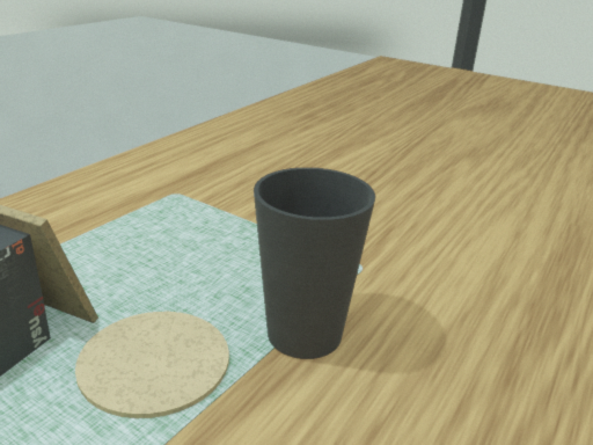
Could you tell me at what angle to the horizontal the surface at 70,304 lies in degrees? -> 73
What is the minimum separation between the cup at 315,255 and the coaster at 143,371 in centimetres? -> 3
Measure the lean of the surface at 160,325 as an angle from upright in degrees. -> 90
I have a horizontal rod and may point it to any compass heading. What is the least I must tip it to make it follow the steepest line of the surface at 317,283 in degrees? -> 84
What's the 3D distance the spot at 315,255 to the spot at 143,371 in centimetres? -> 13
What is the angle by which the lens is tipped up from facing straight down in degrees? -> 62
